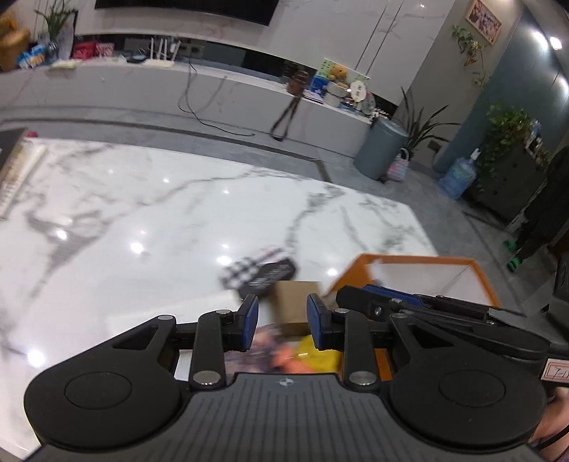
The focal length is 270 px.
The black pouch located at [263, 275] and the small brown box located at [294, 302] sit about 6 cm from each other.
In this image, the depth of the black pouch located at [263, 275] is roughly 34 cm.
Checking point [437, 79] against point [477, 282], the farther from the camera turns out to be point [437, 79].
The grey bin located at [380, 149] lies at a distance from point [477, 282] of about 141 cm.
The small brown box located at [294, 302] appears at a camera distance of 30 cm.
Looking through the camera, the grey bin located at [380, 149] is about 160 cm away.
